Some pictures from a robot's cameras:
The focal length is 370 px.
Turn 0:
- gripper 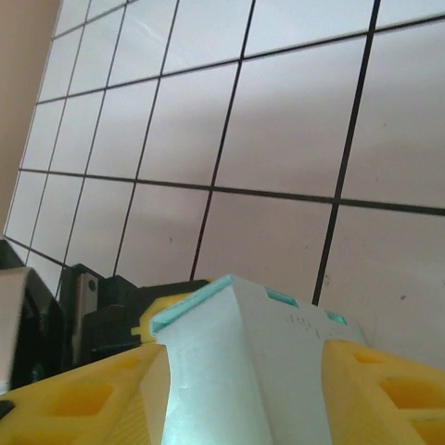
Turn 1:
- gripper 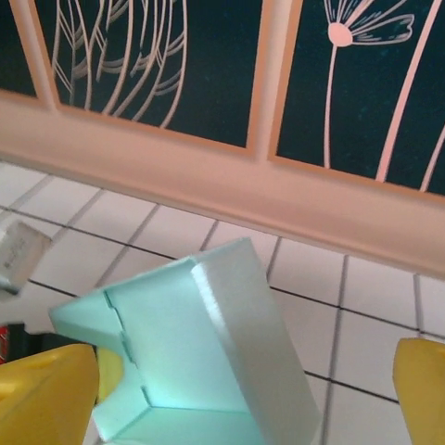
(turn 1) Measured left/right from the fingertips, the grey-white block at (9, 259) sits 0.136 m left.
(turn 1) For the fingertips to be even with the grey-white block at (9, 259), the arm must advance 0.115 m.
